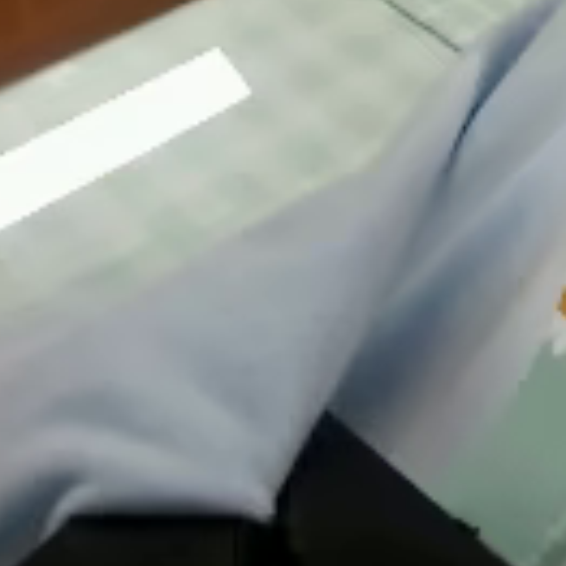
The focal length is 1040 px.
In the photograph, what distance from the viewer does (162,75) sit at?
988 millimetres

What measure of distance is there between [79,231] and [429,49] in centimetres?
43.8

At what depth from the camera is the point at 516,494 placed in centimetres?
77.4

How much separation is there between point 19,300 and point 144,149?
197mm

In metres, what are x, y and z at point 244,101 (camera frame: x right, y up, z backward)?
(-0.037, 0.173, -0.983)

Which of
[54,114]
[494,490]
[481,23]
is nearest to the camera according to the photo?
[494,490]

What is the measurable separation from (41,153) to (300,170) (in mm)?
229

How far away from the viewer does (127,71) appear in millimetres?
985

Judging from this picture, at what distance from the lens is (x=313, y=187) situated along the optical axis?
0.927m

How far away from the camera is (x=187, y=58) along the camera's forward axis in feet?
3.314

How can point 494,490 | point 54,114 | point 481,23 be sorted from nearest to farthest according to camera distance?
point 494,490, point 54,114, point 481,23

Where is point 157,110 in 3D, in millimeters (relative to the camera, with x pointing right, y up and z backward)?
(-116, 160, -957)

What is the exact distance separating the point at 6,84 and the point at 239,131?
21.7 cm

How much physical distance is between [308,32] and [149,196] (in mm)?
291

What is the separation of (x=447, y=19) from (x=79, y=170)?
0.458m

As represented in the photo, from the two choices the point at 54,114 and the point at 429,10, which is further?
the point at 429,10

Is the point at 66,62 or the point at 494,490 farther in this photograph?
the point at 66,62

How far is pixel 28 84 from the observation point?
37.42 inches

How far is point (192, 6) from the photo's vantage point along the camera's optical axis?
41.69 inches

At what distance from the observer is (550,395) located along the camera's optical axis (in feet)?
2.735

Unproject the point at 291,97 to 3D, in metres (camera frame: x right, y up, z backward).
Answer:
(0.008, 0.179, -0.997)

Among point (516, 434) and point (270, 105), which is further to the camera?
point (270, 105)

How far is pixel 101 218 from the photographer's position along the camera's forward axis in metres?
0.867
